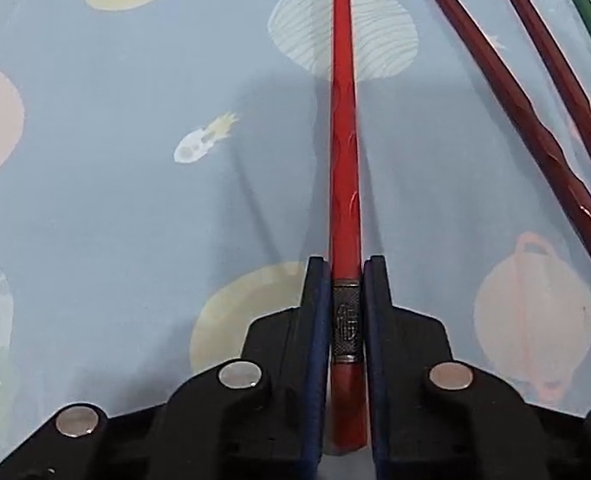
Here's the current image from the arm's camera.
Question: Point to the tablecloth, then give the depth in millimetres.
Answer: [68, 126], 146 millimeters

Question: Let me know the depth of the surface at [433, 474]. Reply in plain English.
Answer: That's 68 millimeters.

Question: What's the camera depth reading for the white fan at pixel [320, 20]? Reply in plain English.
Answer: I don't see a white fan.

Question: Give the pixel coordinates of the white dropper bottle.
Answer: I can't see the white dropper bottle here.

